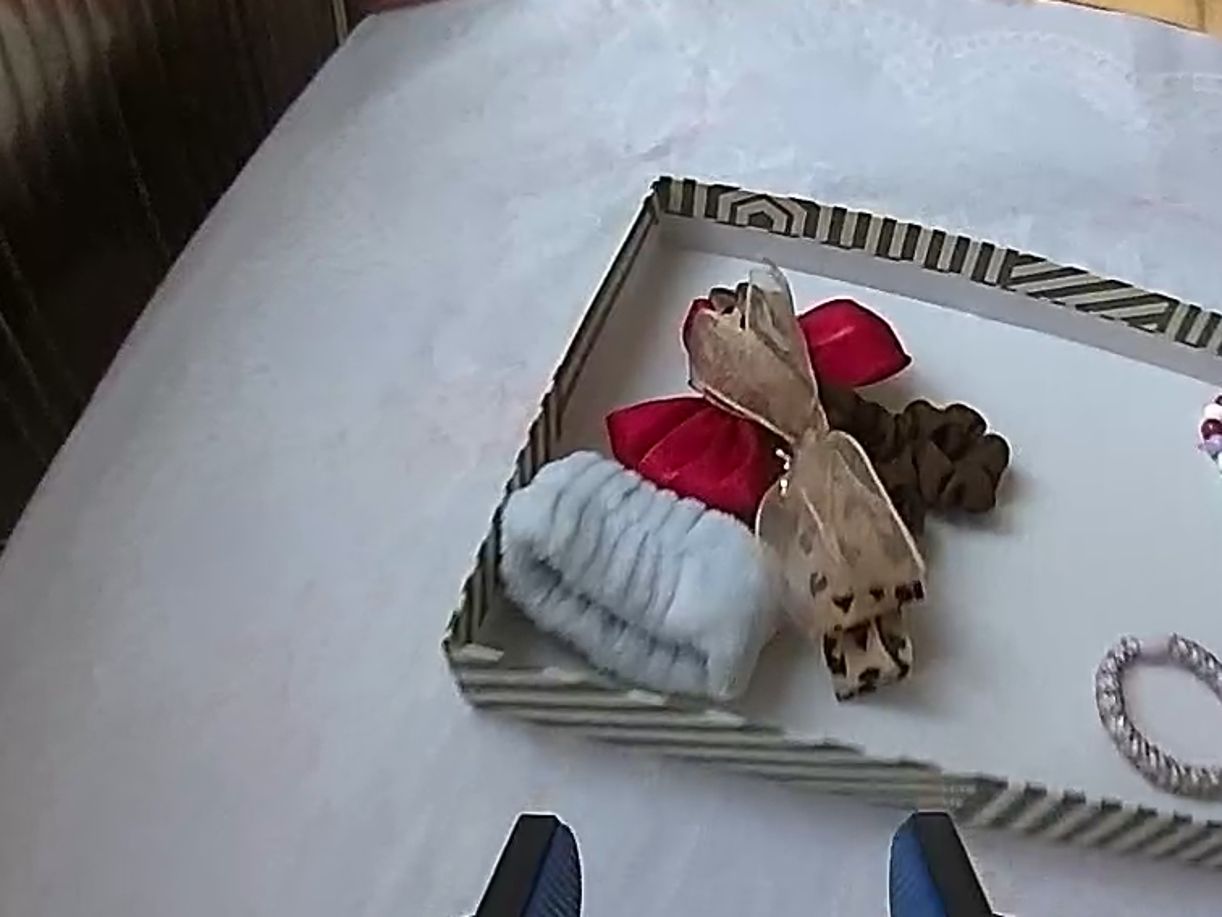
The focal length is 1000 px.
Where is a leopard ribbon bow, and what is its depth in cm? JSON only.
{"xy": [849, 570], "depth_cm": 28.0}
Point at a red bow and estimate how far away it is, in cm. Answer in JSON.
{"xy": [687, 445], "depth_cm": 32.3}
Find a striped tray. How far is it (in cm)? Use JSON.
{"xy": [508, 671], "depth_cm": 25.8}
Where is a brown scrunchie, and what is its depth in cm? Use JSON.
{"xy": [939, 460], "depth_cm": 32.7}
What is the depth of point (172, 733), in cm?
26.7
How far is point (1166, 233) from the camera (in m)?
0.436
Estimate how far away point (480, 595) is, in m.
0.274
